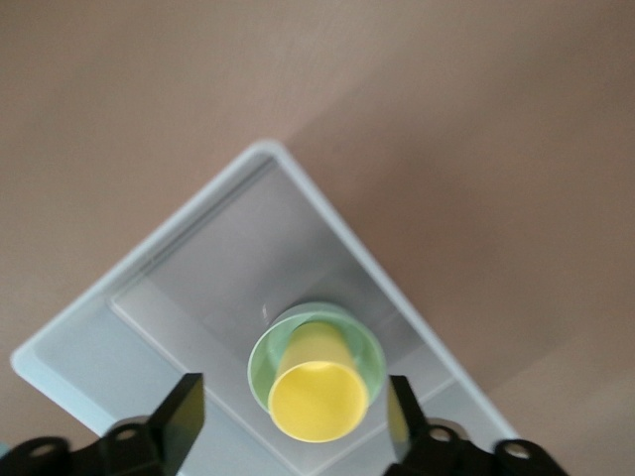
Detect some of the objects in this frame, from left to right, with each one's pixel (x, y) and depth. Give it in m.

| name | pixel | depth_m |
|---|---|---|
| white plastic bin | [259, 241] | 0.343 |
| yellow cup | [317, 393] | 0.305 |
| light green cup | [367, 356] | 0.323 |

